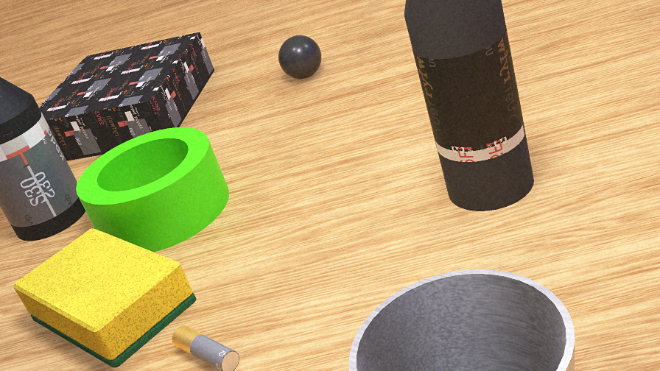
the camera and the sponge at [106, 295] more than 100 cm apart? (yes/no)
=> No.
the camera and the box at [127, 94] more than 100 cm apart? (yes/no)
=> No.
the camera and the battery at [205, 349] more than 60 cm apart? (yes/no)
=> No.
